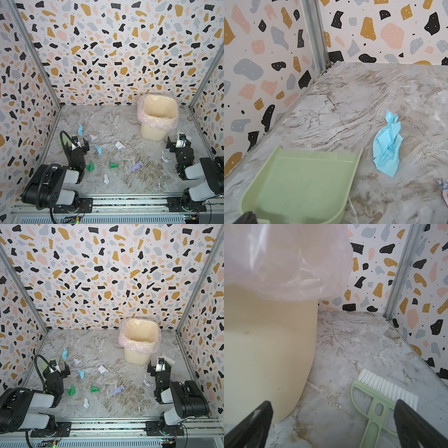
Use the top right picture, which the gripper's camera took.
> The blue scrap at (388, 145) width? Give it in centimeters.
Around 4 centimeters across.
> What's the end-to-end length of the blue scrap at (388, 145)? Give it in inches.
My estimate is 3 inches.
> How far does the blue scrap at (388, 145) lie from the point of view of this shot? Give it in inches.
Approximately 10 inches.
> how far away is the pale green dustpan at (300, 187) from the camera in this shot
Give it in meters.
Maybe 0.24 meters.
